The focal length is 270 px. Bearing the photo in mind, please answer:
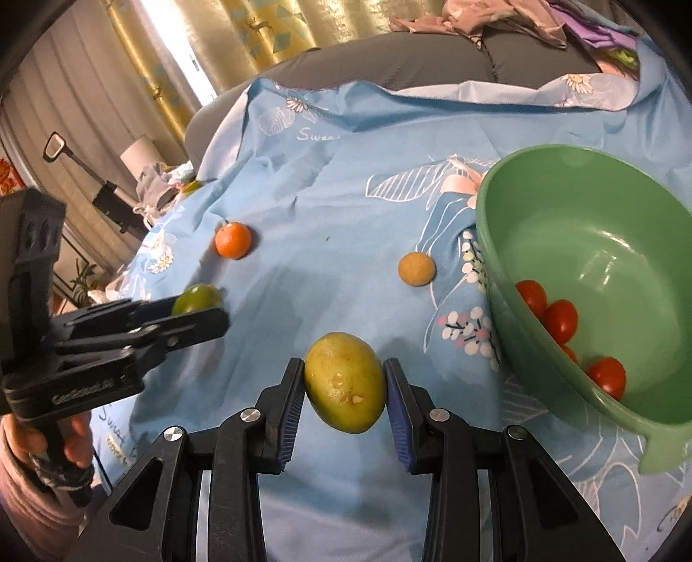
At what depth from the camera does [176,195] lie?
0.624m

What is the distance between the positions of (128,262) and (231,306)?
2.126 metres

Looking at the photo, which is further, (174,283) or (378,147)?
(378,147)

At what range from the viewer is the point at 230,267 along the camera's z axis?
29.9cm

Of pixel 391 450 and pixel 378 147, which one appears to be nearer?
pixel 391 450

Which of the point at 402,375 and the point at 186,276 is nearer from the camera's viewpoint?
the point at 402,375

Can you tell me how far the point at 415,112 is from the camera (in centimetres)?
39.7

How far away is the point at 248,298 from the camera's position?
256 mm

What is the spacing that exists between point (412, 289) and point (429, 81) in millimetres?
442

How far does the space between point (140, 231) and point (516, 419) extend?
1.574 metres

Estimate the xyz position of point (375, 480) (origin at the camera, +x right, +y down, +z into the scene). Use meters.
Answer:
(0.016, 0.096, 0.115)

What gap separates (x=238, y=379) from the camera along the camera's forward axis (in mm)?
201

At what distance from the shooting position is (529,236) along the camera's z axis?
0.165m

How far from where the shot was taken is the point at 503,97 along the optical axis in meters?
0.306

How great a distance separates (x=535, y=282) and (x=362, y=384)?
129mm

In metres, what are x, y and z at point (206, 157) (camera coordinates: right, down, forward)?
(-0.340, -0.345, 0.528)

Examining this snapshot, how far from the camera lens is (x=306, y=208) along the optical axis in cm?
28.1

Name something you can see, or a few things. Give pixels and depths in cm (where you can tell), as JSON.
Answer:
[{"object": "lamp", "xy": [138, 151], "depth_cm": 74.5}, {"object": "yellow fruit", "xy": [344, 389], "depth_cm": 9.6}, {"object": "green bowl", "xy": [583, 241]}]
